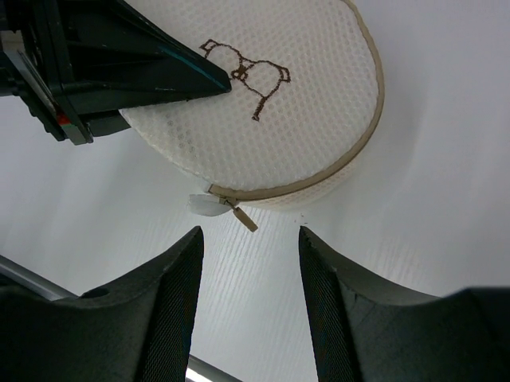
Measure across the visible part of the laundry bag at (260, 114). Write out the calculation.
Physical size: about 14.3 cm
Endpoints: (123, 114), (380, 114)
Size in pixels = 380 - 123 = 257 px
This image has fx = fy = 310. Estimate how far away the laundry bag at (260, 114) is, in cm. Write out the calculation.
Distance from the camera = focal length * physical size / size in pixels = 310 * 14.3 / 257 = 17.2 cm
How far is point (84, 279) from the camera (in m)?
0.351
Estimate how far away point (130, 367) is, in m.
0.066
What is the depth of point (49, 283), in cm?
36.4
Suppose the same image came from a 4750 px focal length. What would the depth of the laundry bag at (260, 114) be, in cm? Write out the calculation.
Distance from the camera = focal length * physical size / size in pixels = 4750 * 14.3 / 257 = 264.3 cm
